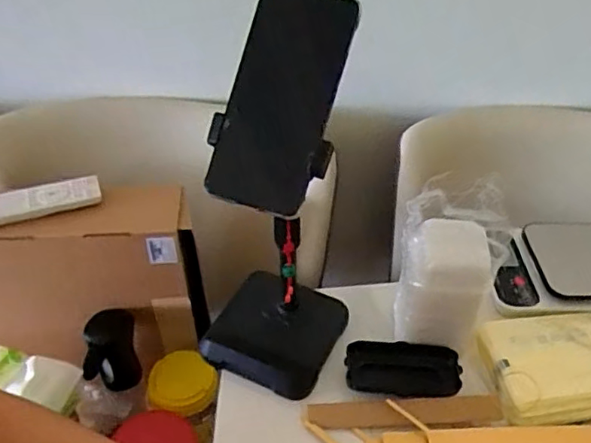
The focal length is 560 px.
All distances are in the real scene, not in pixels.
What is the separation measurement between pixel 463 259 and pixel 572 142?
37.9 cm

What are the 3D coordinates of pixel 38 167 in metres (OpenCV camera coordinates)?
(-0.350, -0.072, 0.787)

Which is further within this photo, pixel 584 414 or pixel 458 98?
pixel 458 98

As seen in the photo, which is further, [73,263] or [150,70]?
[150,70]

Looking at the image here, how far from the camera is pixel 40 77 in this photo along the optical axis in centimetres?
86.8

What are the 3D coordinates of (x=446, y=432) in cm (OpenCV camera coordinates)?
(13.7, 19.2, 48.8)

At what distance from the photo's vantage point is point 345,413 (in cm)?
51.2

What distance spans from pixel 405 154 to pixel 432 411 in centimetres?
36.2

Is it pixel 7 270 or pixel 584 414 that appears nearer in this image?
pixel 584 414

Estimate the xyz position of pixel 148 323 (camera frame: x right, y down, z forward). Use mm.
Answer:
(-184, 130, 707)

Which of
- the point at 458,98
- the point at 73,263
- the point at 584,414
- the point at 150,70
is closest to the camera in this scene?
the point at 584,414

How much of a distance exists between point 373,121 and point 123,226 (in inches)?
13.25

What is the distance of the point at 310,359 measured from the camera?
54.2 cm

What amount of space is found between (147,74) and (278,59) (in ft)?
1.423

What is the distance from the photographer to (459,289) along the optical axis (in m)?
0.489

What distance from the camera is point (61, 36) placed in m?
0.765

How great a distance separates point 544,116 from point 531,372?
37.8 cm

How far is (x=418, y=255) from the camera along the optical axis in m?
0.480

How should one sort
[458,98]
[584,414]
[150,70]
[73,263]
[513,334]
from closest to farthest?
[584,414] < [513,334] < [73,263] < [458,98] < [150,70]

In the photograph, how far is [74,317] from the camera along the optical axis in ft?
2.249

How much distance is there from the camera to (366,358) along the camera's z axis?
54.7 cm

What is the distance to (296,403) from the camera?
52.2cm

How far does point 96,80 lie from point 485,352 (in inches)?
26.01
